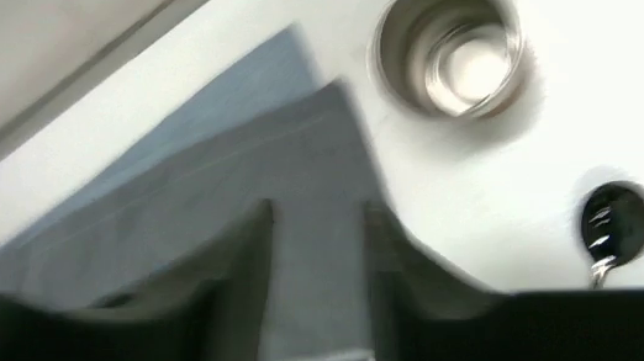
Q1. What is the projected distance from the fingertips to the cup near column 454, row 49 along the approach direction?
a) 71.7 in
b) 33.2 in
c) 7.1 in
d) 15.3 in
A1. c) 7.1 in

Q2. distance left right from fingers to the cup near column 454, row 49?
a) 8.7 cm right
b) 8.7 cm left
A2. a) 8.7 cm right

